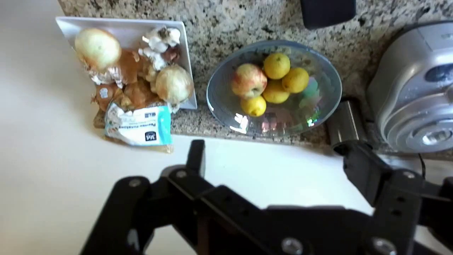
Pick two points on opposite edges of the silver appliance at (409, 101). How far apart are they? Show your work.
True span: about 30.1 cm
Edge pixels: (409, 26), (409, 153)
Apparent span = 153 - 26 = 127 px
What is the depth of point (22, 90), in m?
0.800
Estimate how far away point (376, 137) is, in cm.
69.0
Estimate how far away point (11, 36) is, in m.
0.902
